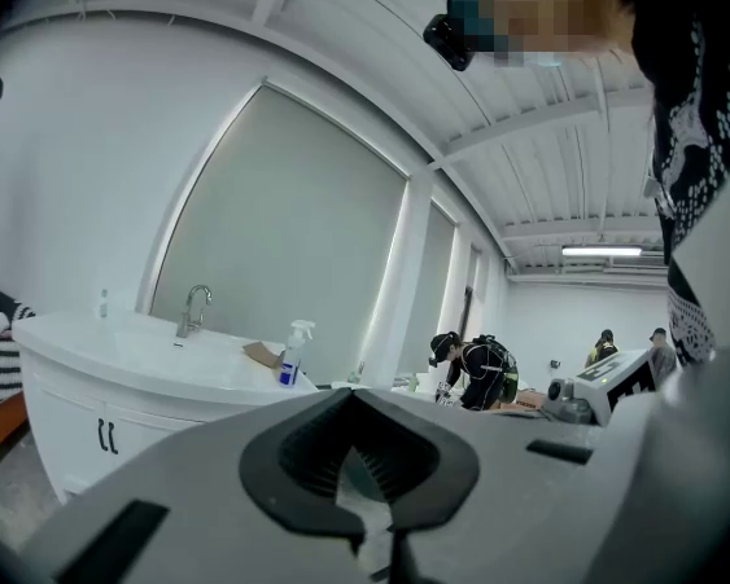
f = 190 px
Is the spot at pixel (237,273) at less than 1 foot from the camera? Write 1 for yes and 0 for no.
0
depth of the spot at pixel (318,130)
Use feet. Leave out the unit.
4.1
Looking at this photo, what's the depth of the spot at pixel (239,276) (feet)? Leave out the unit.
3.4
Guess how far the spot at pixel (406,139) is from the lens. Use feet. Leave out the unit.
5.4
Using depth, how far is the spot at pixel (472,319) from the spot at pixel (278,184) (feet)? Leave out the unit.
10.1
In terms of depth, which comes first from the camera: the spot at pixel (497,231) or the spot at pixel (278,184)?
spot at pixel (278,184)
